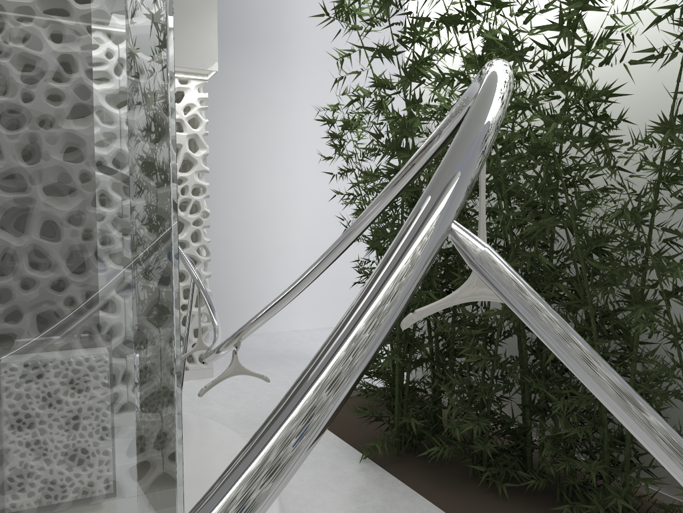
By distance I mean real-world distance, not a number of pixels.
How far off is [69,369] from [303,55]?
8.34 m

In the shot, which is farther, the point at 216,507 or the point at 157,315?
the point at 157,315

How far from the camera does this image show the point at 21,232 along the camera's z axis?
133 cm

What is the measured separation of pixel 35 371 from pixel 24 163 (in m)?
0.47

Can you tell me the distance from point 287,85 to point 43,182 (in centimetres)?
796

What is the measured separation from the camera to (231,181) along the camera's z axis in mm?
8605

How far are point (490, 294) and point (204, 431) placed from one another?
320 cm

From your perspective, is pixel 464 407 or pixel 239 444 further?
pixel 239 444

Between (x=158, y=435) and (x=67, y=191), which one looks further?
(x=158, y=435)

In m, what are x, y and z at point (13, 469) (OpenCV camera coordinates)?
(-0.75, 0.48, 1.34)

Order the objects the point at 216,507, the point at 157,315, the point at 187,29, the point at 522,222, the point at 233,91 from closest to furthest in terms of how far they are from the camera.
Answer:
1. the point at 216,507
2. the point at 157,315
3. the point at 522,222
4. the point at 187,29
5. the point at 233,91

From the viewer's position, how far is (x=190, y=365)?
20.3 feet

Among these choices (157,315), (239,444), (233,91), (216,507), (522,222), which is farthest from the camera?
(233,91)

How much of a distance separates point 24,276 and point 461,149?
1.03 meters

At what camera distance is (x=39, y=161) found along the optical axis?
1.34 m

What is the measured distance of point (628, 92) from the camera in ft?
11.9

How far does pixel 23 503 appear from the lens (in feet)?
4.45

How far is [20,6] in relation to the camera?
1.31 m

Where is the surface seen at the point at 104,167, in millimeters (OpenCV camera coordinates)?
(-563, -211, 1404)

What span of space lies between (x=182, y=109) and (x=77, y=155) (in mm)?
4962

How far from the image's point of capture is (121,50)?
1411 millimetres

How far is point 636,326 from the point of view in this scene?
272cm

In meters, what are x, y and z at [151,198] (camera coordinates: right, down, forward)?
(-0.47, -0.14, 1.45)
